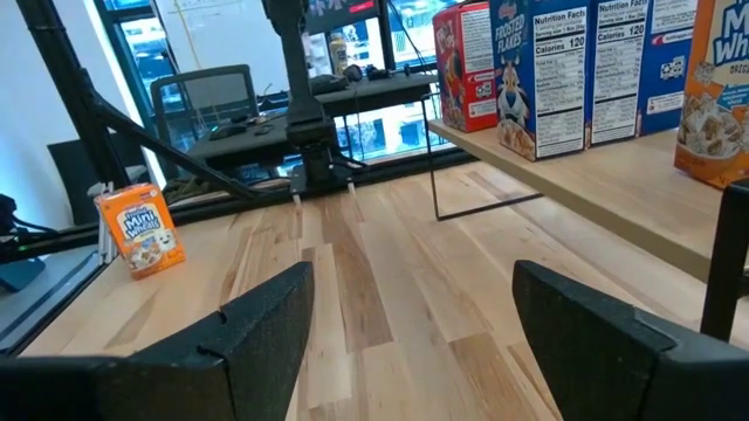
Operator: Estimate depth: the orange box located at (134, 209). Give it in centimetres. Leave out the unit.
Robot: 52.3
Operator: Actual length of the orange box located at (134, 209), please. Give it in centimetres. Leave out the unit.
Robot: 12.7
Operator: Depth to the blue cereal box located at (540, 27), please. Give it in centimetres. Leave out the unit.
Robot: 24.8
